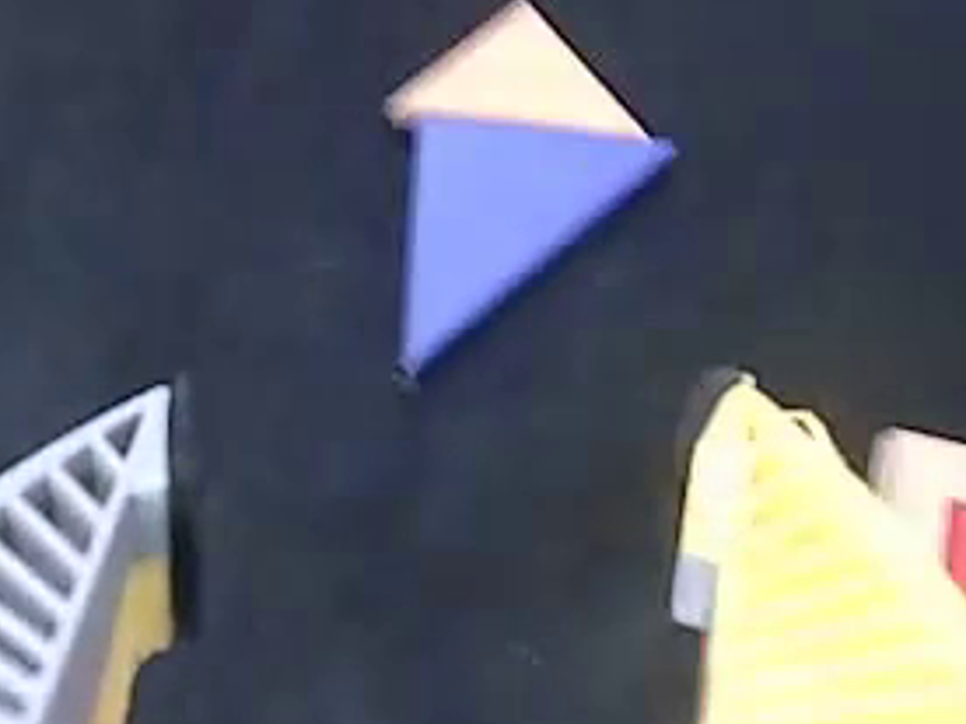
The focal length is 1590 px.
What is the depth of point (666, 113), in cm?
30.8
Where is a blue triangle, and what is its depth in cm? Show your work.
Pixel: (505, 218)
Edge pixels: (423, 119), (543, 264)
Apparent span = sqrt((543 - 423)**2 + (264 - 119)**2) = 188 px
True span ~ 3.5 cm
Distance = focal length * true span / apparent span = 1590 * 3.5 / 188 = 29.6 cm
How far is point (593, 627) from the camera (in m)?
0.277
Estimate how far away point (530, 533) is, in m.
0.282
